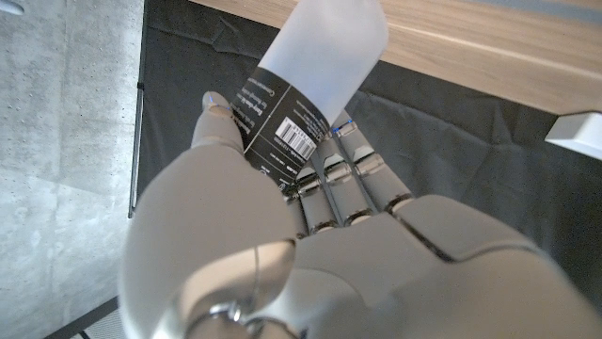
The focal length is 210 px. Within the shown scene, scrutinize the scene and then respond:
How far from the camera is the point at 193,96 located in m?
0.78

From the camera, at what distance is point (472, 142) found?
449mm

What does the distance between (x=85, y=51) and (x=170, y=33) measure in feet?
1.01

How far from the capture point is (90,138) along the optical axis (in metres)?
0.88

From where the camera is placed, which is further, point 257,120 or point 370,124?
point 370,124

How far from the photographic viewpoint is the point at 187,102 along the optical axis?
2.607 ft

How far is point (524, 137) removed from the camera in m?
0.41

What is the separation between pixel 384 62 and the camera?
502 millimetres

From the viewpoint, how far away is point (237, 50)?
66.1cm

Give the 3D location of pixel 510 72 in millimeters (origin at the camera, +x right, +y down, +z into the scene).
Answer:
(337, -148, 330)

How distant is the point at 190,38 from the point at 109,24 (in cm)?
34.2

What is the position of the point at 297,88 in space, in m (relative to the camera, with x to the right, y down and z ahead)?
(0.001, -0.037, 0.099)

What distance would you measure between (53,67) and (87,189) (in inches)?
18.59

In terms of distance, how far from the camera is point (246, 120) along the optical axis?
102 millimetres

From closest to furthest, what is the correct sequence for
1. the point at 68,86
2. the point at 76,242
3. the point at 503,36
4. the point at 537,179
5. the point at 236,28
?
the point at 503,36 → the point at 537,179 → the point at 236,28 → the point at 68,86 → the point at 76,242

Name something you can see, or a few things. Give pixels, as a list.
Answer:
- cruet (310, 80)

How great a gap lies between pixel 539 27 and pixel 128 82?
123.8 cm

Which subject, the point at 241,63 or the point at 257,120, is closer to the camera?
the point at 257,120
